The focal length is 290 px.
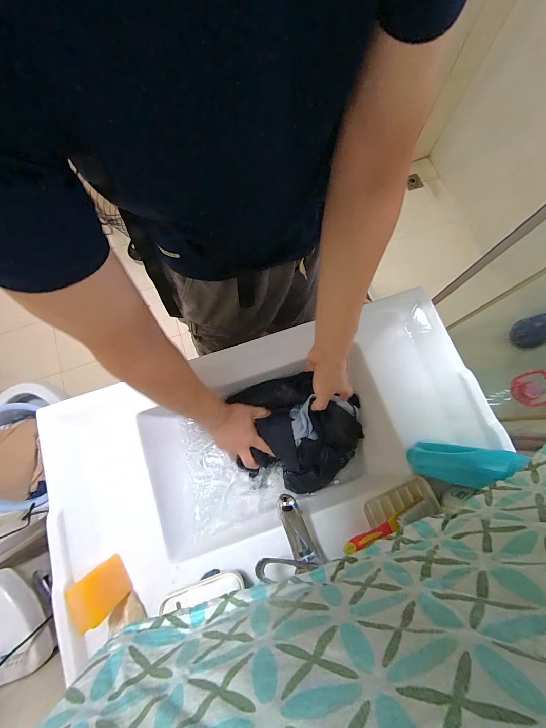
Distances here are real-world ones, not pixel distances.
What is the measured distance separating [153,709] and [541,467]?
0.35m

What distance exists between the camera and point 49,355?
175.9 centimetres

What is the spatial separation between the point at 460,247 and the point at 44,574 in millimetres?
2110

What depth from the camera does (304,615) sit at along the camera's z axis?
0.20m

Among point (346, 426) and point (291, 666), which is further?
point (346, 426)

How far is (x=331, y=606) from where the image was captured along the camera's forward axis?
0.20 meters

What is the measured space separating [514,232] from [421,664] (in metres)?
0.81

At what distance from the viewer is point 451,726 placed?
0.11 metres

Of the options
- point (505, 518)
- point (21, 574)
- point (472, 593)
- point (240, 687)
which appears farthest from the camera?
point (21, 574)

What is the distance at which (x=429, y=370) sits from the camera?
0.60 meters

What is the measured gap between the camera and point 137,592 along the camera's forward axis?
49.7 cm

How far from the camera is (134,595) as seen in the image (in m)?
0.49

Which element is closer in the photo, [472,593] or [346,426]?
[472,593]

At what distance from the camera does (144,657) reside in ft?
0.67

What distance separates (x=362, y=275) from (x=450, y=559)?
0.31 meters

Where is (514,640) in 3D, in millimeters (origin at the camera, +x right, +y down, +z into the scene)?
(119, 137, 143)

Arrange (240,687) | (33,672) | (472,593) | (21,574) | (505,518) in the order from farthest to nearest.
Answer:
(21,574)
(33,672)
(505,518)
(472,593)
(240,687)

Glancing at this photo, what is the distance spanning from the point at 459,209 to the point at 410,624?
1.97 m

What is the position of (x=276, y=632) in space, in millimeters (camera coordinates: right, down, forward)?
(2, 171, 185)

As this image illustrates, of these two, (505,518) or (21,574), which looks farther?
(21,574)

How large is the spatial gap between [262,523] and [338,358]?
1.308 ft

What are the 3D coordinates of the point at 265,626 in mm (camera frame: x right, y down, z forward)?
(-5, 175, 194)

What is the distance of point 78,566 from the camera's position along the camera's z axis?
0.48 metres
